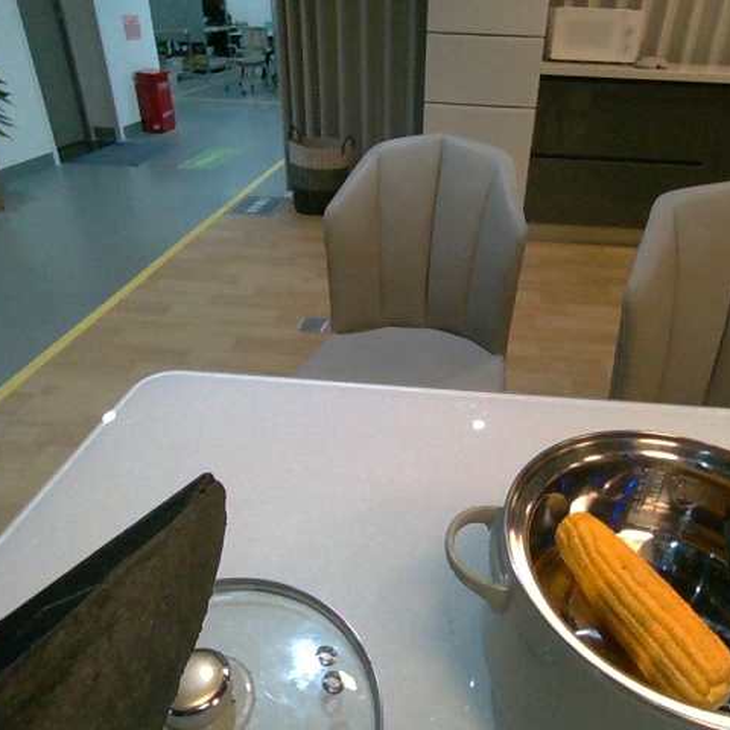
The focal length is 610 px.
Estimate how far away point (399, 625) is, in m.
0.497
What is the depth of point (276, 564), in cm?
54.8
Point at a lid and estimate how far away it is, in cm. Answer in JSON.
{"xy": [279, 671], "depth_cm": 44.7}
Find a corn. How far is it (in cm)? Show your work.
Location: (644, 606)
Edges: (559, 525), (723, 702)
Apparent size = √((723 - 559)² + (702 - 525)²) = 241 px
True size ≈ 15.0 cm
Depth = focal length × true size / apparent size = 610 × 15.0 / 241 = 38.0 cm
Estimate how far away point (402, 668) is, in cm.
46.4
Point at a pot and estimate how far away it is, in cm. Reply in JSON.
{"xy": [519, 660], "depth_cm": 37.3}
